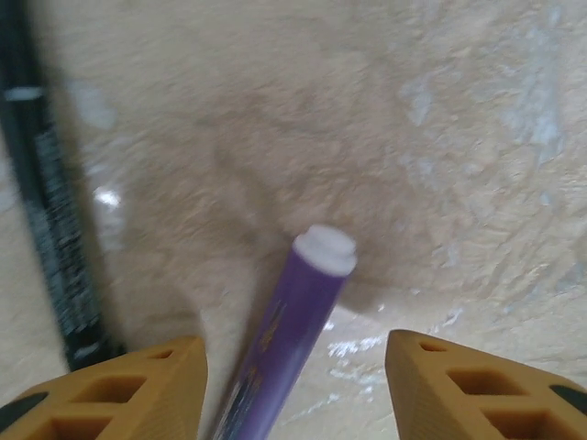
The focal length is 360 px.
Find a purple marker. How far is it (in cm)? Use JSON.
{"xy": [297, 321], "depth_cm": 8.4}
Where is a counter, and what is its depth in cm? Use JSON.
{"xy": [440, 137], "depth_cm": 8.4}
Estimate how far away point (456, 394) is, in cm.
6.1
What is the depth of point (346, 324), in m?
0.102
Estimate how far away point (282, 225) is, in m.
0.087
